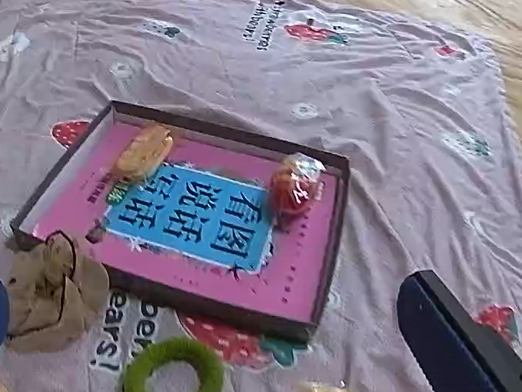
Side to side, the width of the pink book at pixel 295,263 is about 0.319 m.
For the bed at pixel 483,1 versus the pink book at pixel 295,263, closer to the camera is the pink book.
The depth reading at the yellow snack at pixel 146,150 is 0.528 m.
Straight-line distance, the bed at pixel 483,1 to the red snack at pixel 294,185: 1.063 m.
